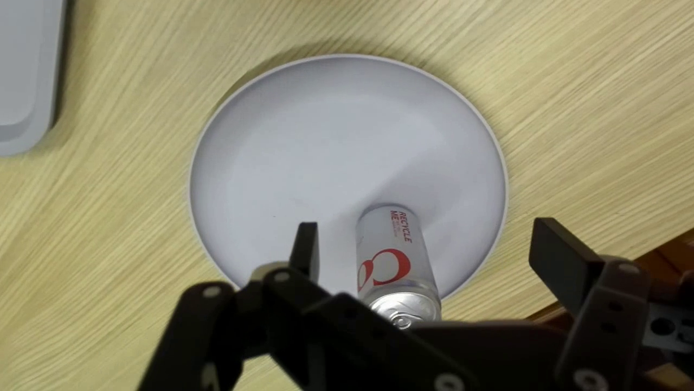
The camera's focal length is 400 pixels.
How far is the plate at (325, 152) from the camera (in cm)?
32.3
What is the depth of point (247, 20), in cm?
27.5
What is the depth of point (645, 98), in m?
0.299
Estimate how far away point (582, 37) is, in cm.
27.8
